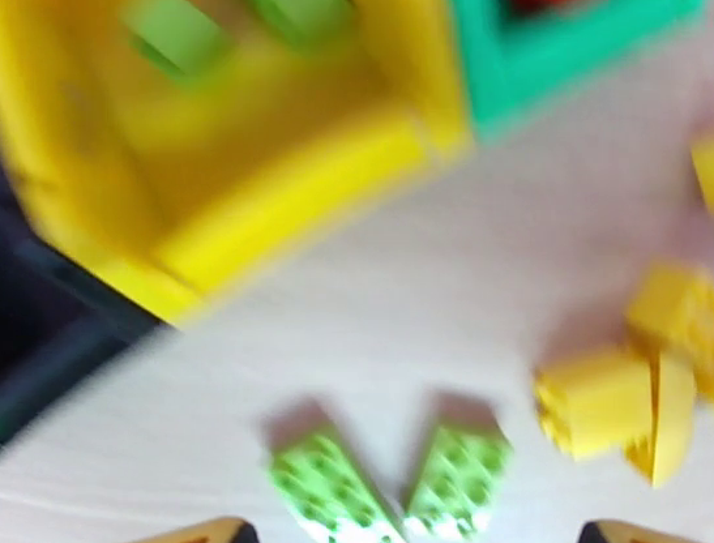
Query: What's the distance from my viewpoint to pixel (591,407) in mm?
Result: approx. 194 mm
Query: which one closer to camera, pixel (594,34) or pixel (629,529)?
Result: pixel (629,529)
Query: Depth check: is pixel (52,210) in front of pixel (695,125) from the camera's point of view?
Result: yep
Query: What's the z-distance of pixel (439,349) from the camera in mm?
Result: approx. 220 mm
